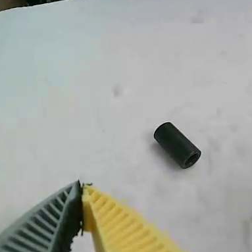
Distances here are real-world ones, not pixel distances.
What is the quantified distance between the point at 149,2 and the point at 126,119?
19.5 cm

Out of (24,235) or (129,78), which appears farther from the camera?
(129,78)

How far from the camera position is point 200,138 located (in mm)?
237

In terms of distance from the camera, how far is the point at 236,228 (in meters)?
0.190

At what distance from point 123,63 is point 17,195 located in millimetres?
167

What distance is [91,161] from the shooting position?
0.760 ft

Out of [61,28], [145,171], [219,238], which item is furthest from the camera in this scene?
[61,28]

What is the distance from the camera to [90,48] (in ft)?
1.086

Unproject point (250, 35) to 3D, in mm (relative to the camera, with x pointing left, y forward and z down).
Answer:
(-125, 313, -91)

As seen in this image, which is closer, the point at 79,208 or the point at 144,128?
the point at 79,208

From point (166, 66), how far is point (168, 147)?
105mm

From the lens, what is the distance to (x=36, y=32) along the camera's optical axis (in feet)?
1.201

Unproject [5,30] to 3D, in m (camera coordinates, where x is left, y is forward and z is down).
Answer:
(0.157, 0.377, -0.124)

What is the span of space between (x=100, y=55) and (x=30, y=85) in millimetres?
81

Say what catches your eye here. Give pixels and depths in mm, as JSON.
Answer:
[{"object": "loose sleeve", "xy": [177, 145], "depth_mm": 217}]

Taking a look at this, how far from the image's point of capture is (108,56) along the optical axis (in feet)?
1.042

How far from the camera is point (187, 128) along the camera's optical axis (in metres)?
0.245

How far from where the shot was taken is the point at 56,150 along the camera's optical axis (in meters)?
0.242
